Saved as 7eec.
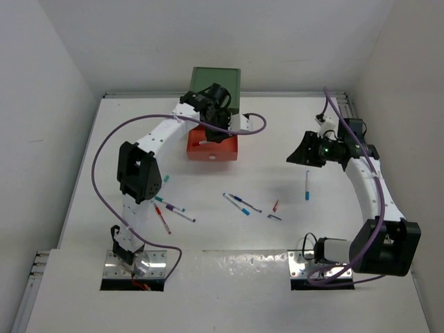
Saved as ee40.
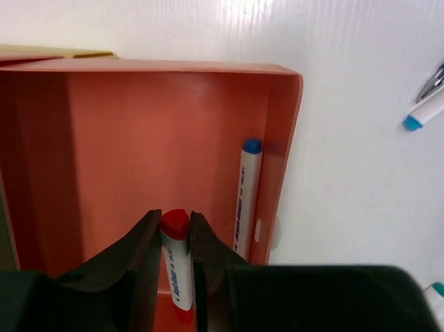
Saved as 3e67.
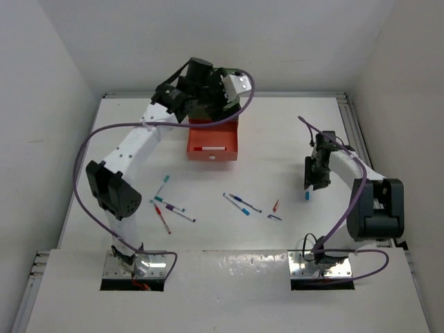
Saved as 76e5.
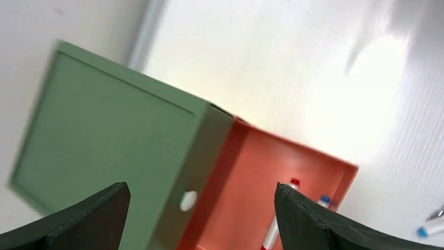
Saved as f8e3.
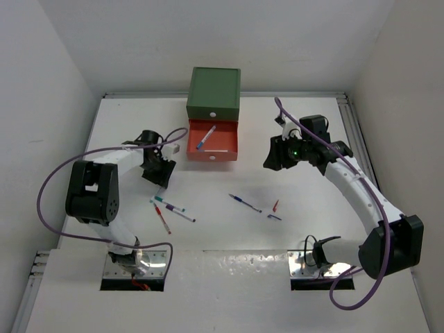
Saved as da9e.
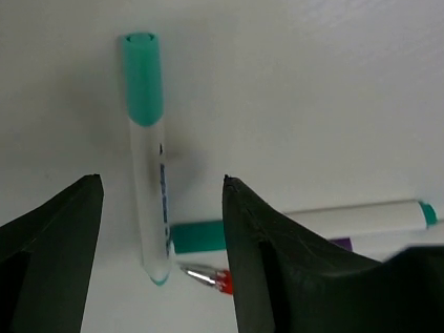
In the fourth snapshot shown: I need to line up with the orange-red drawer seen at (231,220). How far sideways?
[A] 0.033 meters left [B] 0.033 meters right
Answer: B
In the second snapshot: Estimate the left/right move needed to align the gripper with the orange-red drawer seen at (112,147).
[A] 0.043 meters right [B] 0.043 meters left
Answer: B
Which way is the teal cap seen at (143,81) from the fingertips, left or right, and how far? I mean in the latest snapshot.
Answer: 0.005 meters left
